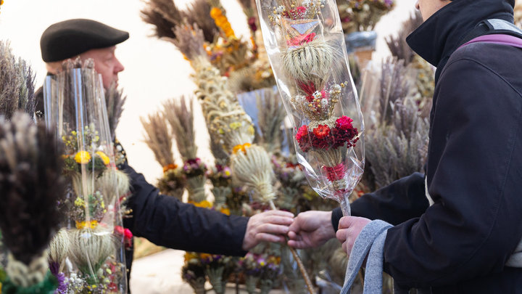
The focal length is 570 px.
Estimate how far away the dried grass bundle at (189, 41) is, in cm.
266.6
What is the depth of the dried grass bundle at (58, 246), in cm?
143.3
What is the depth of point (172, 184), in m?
2.717
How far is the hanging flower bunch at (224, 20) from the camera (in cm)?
311.5
